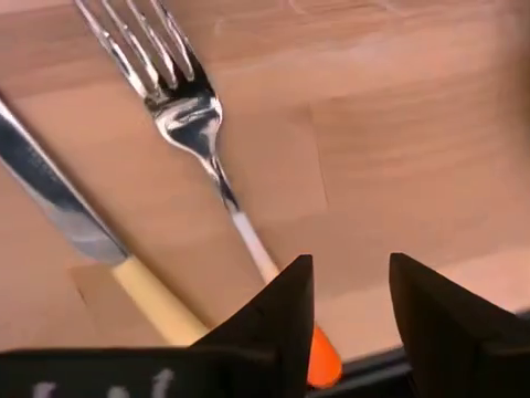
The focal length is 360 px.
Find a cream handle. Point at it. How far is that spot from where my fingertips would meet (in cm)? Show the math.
Where the fingertips would meet: at (348, 264), depth: about 11.0 cm
Cream handle: at (173, 320), depth: about 17.7 cm
Ahead = object depth - fingertip depth = 17.7 - 11.0 = 6.7 cm
Right of the fingertips: about -8.0 cm
Down from the fingertips: about 3.9 cm
Straight-line distance = sqrt(ahead^2 + right^2 + down^2) = sqrt(6.7^2 + (-8.0)^2 + 3.9^2) = 11.1 cm
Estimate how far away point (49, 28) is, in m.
0.12
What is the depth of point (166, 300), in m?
0.17
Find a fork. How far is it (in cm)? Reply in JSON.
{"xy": [176, 93], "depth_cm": 13.9}
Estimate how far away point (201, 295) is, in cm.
17.7
